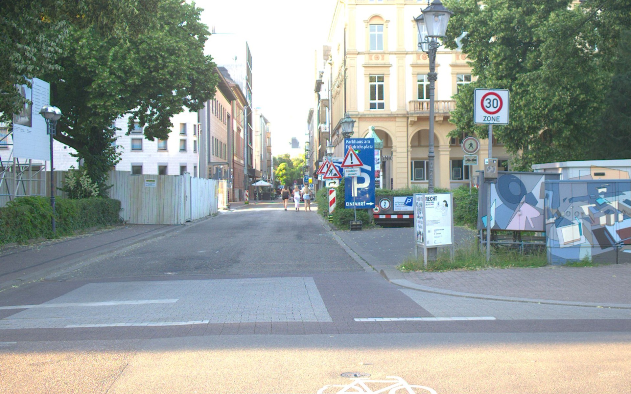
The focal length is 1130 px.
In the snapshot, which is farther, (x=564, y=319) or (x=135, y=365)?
(x=564, y=319)

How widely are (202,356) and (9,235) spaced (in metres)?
19.0

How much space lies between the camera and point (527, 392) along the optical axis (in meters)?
7.49

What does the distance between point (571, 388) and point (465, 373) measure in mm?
884

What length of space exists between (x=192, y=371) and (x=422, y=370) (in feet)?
5.61

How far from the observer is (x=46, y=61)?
28.1 m

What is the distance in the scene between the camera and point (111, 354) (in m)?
9.20

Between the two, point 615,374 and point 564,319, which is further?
point 564,319

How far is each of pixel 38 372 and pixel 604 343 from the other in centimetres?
479

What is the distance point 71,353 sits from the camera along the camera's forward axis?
9.44 m

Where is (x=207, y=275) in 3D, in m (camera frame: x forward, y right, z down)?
(18.53, -1.75, 1.35)

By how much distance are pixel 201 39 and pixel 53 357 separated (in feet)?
112

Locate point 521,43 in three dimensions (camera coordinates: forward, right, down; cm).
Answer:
(5317, 980, -704)

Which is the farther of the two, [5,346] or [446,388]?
[5,346]

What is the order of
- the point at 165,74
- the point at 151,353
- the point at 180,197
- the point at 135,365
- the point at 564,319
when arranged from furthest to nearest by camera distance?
the point at 180,197, the point at 165,74, the point at 564,319, the point at 151,353, the point at 135,365

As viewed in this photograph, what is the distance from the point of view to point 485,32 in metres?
52.8

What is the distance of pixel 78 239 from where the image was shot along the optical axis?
29991mm

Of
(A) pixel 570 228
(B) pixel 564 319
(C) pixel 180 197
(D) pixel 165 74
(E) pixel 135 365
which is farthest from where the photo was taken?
(C) pixel 180 197

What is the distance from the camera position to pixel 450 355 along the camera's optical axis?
8.97m

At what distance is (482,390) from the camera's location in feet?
24.7

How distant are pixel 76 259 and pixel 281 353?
47.2ft

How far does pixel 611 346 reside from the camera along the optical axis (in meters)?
9.44

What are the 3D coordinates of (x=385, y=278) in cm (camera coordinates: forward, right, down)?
(1734, 110, 131)
